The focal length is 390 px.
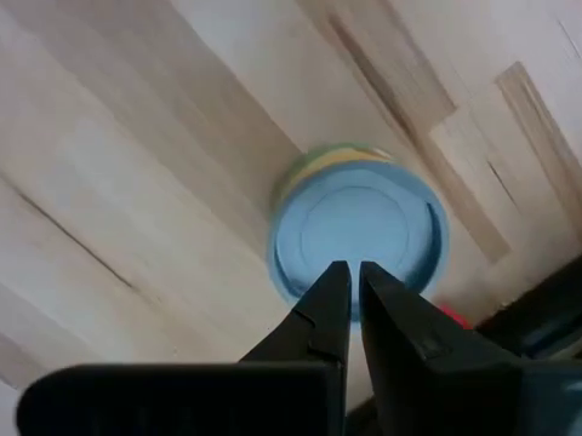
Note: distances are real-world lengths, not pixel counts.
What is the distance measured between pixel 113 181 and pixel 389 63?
0.12 meters

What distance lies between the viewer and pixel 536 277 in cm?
17.7

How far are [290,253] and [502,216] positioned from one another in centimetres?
9.8

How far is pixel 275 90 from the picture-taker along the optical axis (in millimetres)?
150

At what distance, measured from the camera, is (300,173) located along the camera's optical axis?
158 mm

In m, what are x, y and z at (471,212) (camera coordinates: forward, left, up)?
(0.165, -0.078, 0.002)

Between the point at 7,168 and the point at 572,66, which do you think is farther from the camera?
the point at 7,168

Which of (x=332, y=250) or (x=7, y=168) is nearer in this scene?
(x=332, y=250)

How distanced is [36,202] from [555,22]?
0.703 feet

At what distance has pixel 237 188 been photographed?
165 mm

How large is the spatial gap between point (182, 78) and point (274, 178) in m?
0.05

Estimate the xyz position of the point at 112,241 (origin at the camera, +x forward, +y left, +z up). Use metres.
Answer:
(0.175, 0.076, -0.010)

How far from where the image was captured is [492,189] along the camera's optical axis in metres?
0.16

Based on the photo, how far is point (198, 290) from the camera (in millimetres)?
184

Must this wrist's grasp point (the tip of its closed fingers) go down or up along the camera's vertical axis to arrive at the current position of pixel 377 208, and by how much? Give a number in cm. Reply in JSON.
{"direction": "up", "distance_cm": 2.1}

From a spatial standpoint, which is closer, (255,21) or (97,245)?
(255,21)

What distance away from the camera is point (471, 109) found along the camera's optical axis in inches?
5.89

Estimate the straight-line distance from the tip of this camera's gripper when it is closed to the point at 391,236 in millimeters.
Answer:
37

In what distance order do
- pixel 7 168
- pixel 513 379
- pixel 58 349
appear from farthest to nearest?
1. pixel 58 349
2. pixel 7 168
3. pixel 513 379

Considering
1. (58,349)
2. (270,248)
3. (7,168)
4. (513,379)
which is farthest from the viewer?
(58,349)

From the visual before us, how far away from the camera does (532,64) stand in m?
0.14

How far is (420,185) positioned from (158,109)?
0.10 m

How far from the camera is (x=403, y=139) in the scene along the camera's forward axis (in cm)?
15.5

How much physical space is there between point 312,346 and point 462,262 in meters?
0.14

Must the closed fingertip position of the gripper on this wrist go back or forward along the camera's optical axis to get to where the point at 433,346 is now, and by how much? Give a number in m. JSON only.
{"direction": "back", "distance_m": 0.048}

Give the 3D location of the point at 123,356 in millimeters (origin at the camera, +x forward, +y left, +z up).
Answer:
(199, 81, -67)

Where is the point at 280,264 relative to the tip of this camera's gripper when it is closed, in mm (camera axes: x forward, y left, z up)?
(31, 23, 2)
